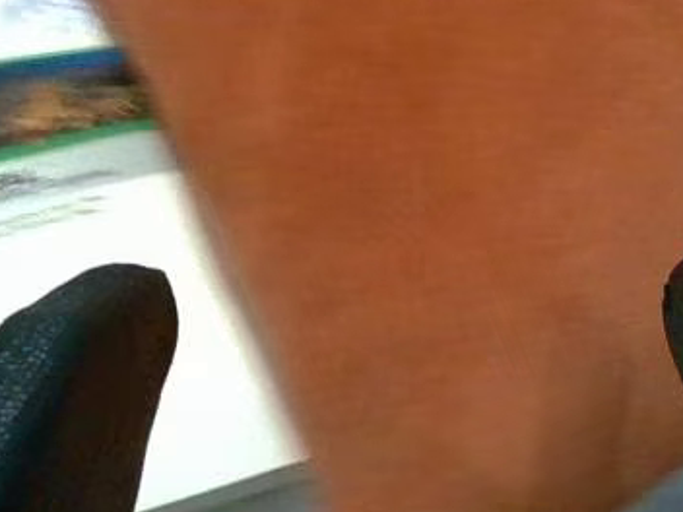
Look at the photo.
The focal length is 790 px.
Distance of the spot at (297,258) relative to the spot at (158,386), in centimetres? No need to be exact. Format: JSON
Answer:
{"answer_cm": 11}
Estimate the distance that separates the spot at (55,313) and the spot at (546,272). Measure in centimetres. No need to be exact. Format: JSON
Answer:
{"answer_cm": 13}
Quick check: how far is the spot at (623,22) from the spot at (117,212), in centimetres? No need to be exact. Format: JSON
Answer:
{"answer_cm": 20}
